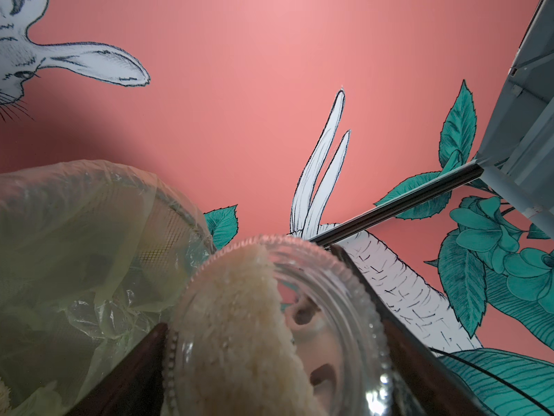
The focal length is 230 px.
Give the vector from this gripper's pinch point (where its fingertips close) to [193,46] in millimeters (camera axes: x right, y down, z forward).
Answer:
(-109, -247, 202)

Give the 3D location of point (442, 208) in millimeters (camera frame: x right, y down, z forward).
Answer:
(509, 1, 729)

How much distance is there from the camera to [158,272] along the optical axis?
23.7cm

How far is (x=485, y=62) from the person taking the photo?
48.6 cm

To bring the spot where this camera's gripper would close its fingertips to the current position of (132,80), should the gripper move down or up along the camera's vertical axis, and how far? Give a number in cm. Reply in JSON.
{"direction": "up", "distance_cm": 20.6}

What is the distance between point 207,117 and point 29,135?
0.762ft

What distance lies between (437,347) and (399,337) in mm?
651

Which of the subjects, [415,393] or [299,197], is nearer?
[415,393]

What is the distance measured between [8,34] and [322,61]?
1.266 ft

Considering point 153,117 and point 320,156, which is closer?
point 153,117

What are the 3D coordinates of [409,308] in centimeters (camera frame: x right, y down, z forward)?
(34.6, 24.7, 62.5)

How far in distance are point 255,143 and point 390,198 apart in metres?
0.51

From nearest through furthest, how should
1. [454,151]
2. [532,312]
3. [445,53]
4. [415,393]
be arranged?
[415,393], [445,53], [532,312], [454,151]

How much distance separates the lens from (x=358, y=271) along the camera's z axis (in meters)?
0.11

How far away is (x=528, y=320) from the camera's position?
0.55 meters

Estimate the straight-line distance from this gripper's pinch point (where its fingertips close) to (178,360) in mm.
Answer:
36

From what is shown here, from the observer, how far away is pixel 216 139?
0.41 m

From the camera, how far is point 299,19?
12.68 inches

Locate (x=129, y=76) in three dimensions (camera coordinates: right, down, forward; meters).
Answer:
(-0.193, -0.161, 0.296)

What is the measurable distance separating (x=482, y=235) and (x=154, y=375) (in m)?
0.84

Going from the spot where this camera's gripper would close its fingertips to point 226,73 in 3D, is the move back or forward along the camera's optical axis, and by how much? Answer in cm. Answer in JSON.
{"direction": "forward", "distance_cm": 23.9}

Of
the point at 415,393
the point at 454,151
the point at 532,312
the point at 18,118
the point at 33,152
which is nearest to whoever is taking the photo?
the point at 415,393

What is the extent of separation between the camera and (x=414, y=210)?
2.463ft

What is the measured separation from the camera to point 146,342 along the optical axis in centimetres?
8.1

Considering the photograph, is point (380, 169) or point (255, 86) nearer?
point (255, 86)

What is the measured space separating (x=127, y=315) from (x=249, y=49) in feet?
1.15

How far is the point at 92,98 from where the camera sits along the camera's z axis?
29.9 centimetres
